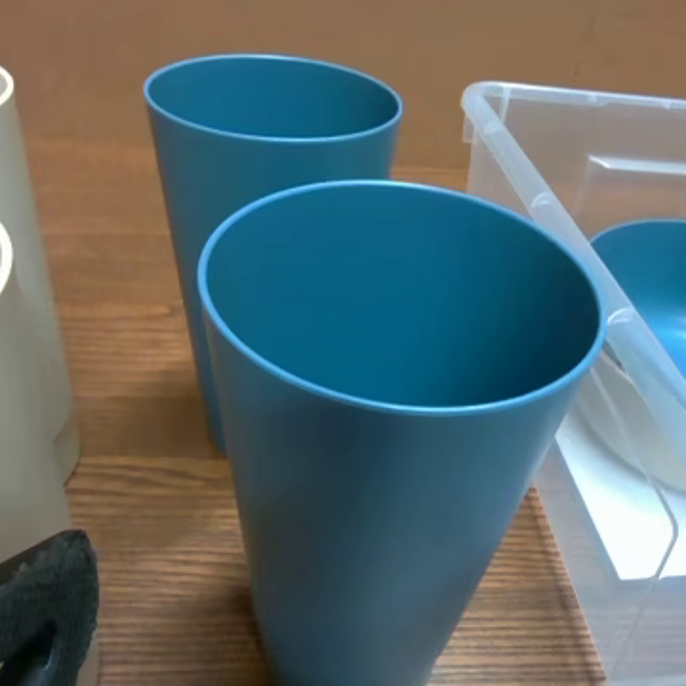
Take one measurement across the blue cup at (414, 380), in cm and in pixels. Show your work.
Physical size ~ 12.9 cm
Endpoints: (380, 182), (457, 621)
Size in pixels = sqrt((457 - 380)**2 + (621 - 182)**2) = 446 px
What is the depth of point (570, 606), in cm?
26.0
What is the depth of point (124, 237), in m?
0.439
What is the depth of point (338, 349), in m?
0.201
